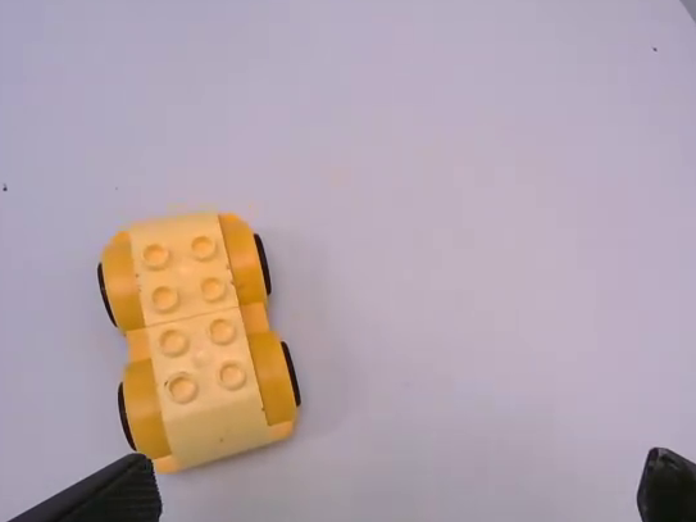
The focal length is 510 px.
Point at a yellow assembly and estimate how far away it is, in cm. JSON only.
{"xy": [208, 389], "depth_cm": 16.7}
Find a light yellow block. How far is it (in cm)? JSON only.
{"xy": [180, 254], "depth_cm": 17.9}
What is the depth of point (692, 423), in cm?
25.3
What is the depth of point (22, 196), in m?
0.212
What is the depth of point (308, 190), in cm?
24.4
